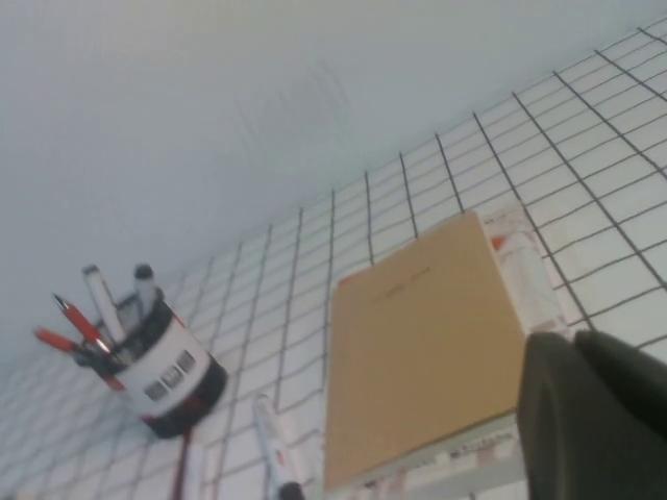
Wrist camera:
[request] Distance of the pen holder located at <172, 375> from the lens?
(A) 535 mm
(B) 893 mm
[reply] (A) 535 mm
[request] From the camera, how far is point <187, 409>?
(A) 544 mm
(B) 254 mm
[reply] (A) 544 mm
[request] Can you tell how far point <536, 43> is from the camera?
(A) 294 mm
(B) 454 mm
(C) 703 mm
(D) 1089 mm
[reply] (C) 703 mm
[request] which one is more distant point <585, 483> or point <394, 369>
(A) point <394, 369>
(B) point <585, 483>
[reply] (A) point <394, 369>
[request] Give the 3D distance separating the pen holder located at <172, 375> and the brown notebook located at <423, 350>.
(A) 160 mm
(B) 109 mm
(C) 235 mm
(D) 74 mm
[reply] (C) 235 mm
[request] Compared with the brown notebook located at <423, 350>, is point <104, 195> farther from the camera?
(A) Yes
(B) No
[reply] (A) Yes
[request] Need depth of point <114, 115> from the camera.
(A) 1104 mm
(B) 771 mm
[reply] (B) 771 mm
